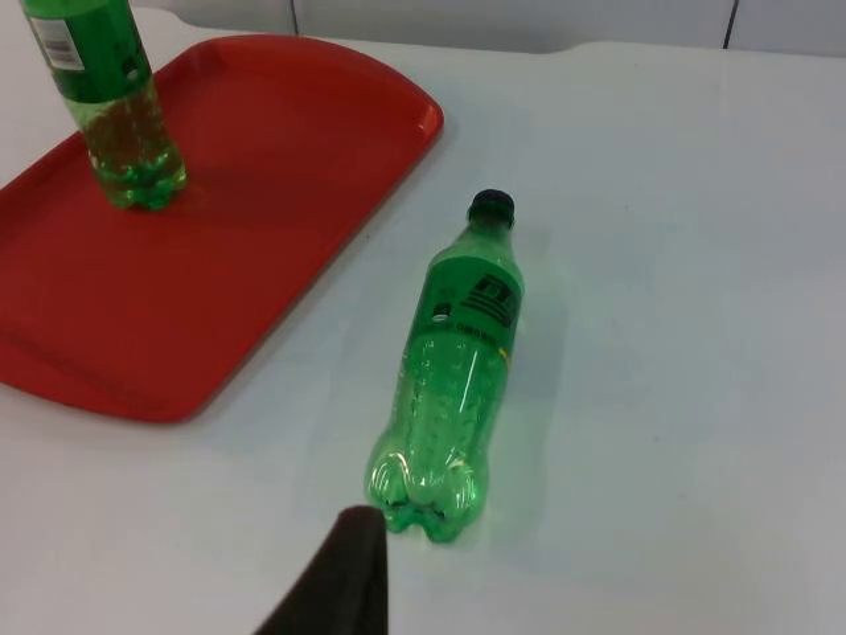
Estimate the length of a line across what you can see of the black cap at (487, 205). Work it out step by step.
Real span: about 2.7 cm
Edge pixels: (473, 202), (513, 211)
Apparent span = sqrt((513 - 473)^2 + (211 - 202)^2) = 41 px
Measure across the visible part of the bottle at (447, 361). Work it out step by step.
Real span: about 5.7 cm
Edge pixels: (405, 351), (505, 376)
Apparent span = sqrt((505 - 405)^2 + (376 - 351)^2) = 103 px
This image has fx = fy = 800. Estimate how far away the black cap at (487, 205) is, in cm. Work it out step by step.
Depth = focal length * real span / apparent span = 800 * 2.7 / 41 = 52.7 cm
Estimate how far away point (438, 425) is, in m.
0.414
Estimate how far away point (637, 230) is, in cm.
56.8
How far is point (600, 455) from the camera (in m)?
0.452
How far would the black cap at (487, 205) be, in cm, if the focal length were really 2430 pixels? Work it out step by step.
Depth = focal length * real span / apparent span = 2430 * 2.7 / 41 = 160.0 cm
